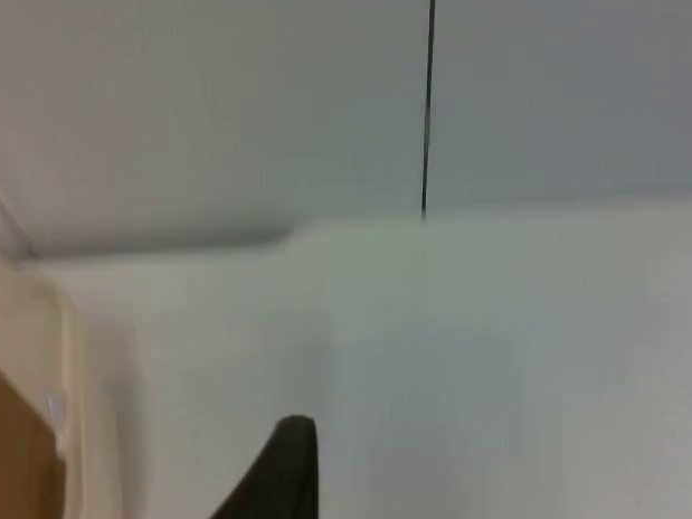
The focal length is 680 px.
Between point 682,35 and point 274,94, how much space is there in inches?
12.72

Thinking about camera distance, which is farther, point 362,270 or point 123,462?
point 362,270

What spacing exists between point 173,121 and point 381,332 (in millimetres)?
251

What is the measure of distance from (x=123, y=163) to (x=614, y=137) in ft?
1.450

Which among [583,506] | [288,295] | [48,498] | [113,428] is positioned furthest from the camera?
[288,295]

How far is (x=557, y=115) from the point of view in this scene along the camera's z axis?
1.964 feet

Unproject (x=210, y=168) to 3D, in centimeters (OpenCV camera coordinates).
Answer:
(-12.4, -8.3, 62.6)

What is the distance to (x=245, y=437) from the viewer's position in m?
0.520

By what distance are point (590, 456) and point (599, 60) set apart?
309 mm

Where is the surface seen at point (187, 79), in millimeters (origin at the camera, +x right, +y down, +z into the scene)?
(-126, -142, 547)

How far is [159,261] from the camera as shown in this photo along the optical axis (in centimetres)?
65.3

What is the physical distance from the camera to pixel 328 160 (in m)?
0.627

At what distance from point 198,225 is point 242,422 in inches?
9.31

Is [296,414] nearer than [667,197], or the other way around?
[296,414]

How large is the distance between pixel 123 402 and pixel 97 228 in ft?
0.690

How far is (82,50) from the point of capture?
52.3 centimetres

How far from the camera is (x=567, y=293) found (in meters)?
0.596

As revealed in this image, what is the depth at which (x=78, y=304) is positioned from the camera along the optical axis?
622 mm

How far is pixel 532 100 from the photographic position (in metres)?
0.583

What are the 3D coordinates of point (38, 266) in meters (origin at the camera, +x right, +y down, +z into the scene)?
(-0.295, 0.007, 0.661)

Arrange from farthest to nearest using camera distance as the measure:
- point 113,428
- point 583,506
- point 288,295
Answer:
point 288,295
point 113,428
point 583,506

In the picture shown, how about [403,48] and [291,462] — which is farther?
[403,48]

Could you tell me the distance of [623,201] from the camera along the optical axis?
67.0 centimetres
